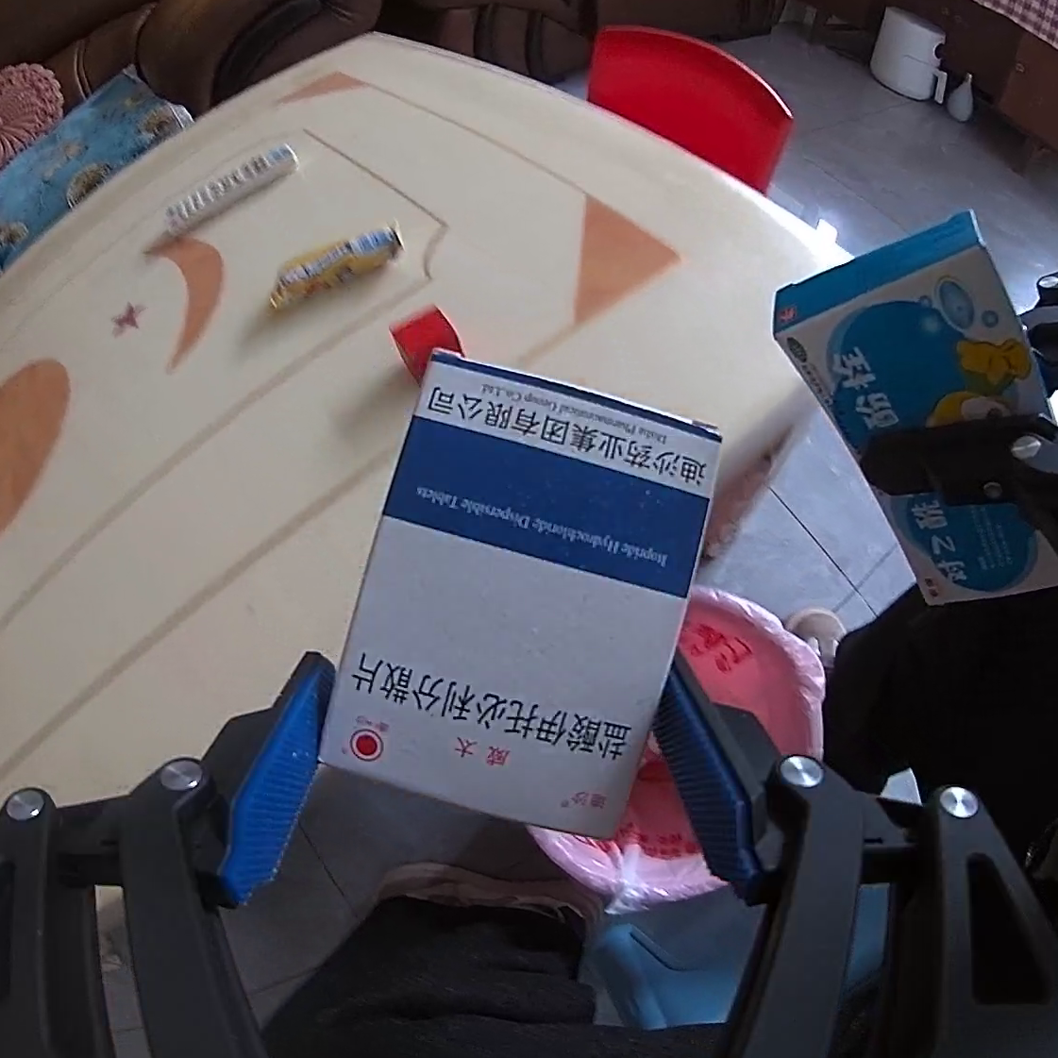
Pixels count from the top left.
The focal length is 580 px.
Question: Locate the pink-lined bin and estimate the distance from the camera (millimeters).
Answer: (738, 662), 491 millimetres

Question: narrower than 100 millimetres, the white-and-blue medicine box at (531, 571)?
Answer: Yep.

